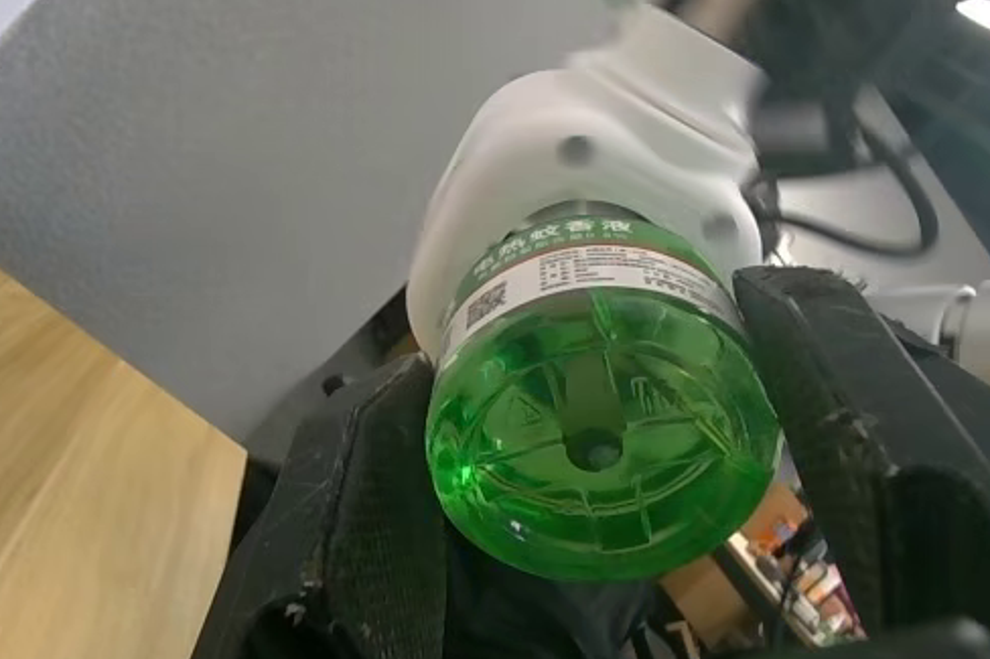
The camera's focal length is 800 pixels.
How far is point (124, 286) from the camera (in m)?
0.725
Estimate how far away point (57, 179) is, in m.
0.666
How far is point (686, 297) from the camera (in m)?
0.095
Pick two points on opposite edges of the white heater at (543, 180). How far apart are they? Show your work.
True size ≈ 6.0 cm
Opposite edges: (426, 207), (748, 134)
Size in the image = √((748 - 426)² + (207 - 134)²) = 330 px
